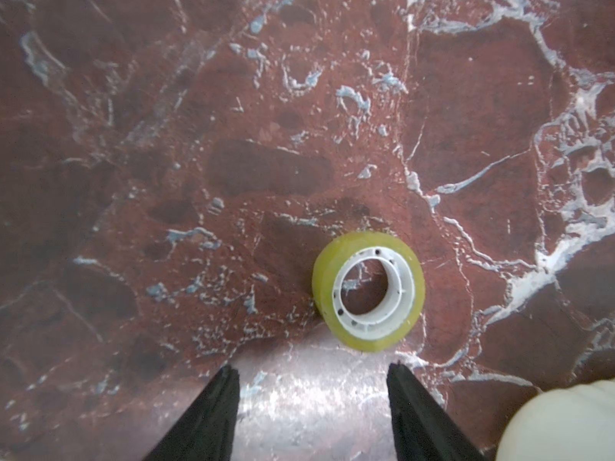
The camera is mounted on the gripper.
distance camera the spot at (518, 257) Roughly 13.8 centimeters
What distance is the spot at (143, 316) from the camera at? Roughly 10.5 centimeters
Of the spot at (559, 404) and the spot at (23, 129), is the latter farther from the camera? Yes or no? No
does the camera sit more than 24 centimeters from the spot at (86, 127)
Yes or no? No
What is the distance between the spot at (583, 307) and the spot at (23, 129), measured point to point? Roughly 28.0 centimeters
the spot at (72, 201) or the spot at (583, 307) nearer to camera The spot at (72, 201)
